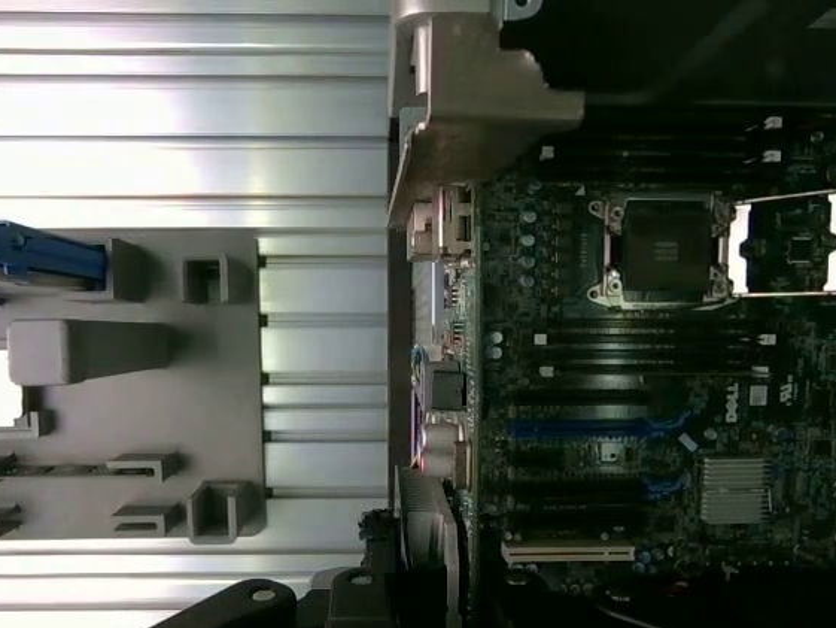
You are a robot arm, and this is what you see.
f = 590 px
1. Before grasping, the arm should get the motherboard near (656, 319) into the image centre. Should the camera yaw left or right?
right
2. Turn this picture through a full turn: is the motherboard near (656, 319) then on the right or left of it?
right
